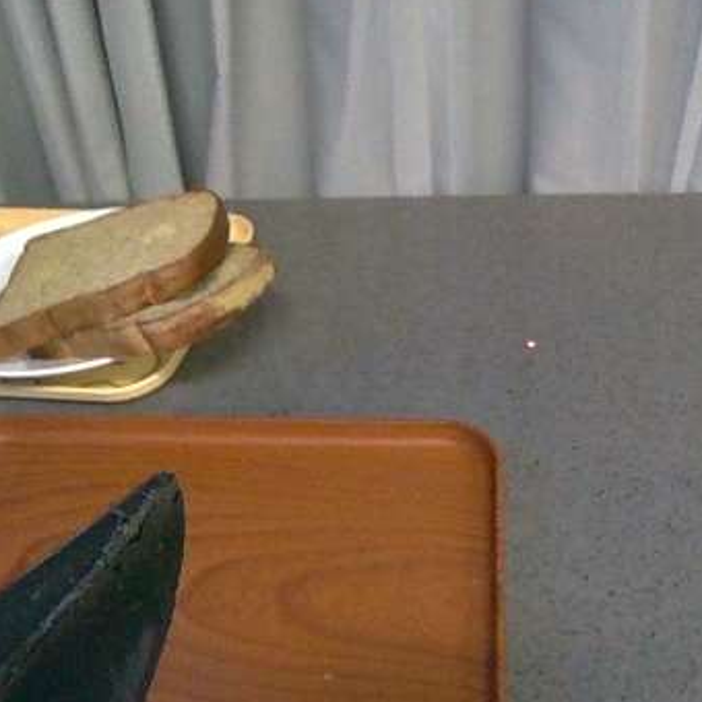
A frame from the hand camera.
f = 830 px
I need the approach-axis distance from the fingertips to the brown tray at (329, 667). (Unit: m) The brown tray at (329, 667) is 0.144 meters ahead.
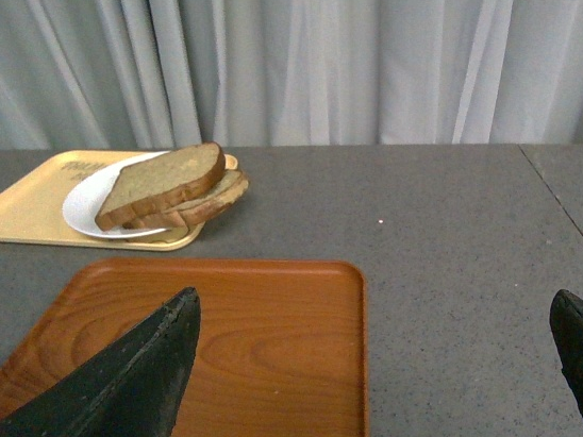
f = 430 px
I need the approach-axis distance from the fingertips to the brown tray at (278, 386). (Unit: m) The brown tray at (278, 386) is 0.146 meters ahead.
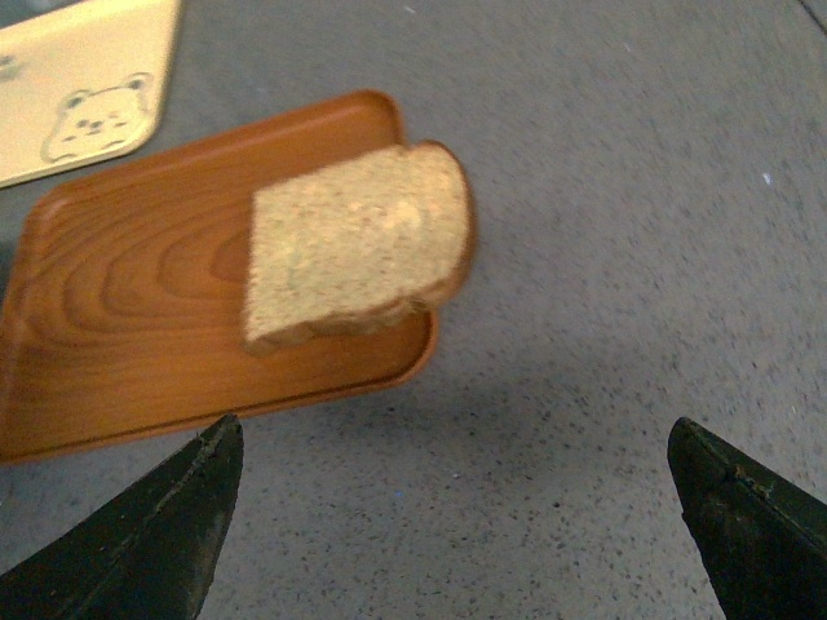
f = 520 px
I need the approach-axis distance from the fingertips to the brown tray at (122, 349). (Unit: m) The brown tray at (122, 349) is 0.206 meters ahead.
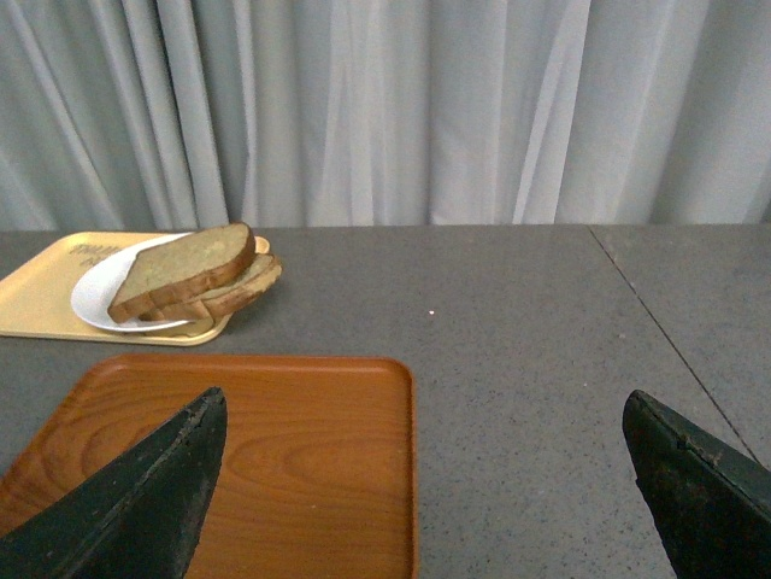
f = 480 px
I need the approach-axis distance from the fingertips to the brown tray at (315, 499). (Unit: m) The brown tray at (315, 499) is 0.146 meters ahead.
